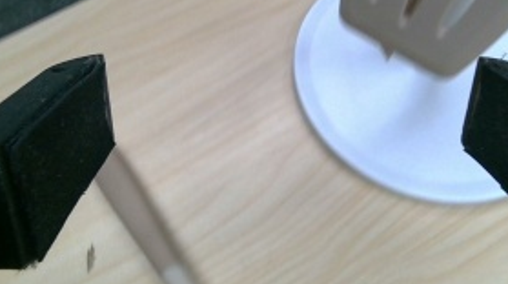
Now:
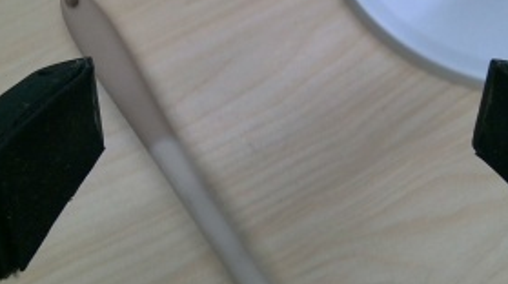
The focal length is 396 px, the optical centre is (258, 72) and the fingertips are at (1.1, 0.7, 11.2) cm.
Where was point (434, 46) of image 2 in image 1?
[381, 168]
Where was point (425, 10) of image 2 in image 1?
[374, 138]
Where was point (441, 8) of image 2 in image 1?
[386, 135]
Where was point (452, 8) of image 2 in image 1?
[395, 135]
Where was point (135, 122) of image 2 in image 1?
[147, 250]
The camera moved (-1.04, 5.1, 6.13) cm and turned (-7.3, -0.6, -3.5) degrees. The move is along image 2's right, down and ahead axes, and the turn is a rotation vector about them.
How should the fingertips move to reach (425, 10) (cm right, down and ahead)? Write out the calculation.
In image 1: (374, 138)
Lens distortion: small
Without the rotation = (374, 138) rotated by (7.3, 0.6, 3.5) degrees = (374, 94)
Disparity in y = 94 - 10 = 84 px
Pixels from centre = 94 - 72 = 22 px
Depth = (focal length * move down - pixels from centre * move ahead) / disparity = (396 * 5.1 - 22 * 6.13) / 84 = (2019.6 - 134.86) / 84 = 1884.74 / 84 = 22.4 cm
Right of the camera = (x - centre x) * depth / focal length = (425 - 258) * 22.4 / 396 = 9.4 cm
Down from the camera = (y - centre y) * depth / focal length = (10 - 72) * 22.4 / 396 = -3.5 cm
Offset = (right, down, depth) - fingertips = (9.4, -3.5, 22.4) - (1.1, 0.7, 11.2) = (8.3, -4.2, 11.2) cm
Between the fingers? no
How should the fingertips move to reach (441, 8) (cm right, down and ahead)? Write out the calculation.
In image 1: (386, 135)
Lens distortion: small
Without the rotation = (386, 135) rotated by (7.3, 0.6, 3.5) degrees = (386, 92)
Disparity in y = 92 - 8 = 84 px
Pixels from centre = 92 - 72 = 20 px
Depth = (focal length * move down - pixels from centre * move ahead) / disparity = (396 * 5.1 - 20 * 6.13) / 84 = (2019.6 - 122.6) / 84 = 1897 / 84 = 22.6 cm
Right of the camera ≈ 10.6 cm
Down from the camera ≈ -3.7 cm
Offset = (right, down, depth) - fingertips = (10.6, -3.7, 22.6) - (1.1, 0.7, 11.2) = (9.5, -4.4, 11.4) cm
Between the fingers? no
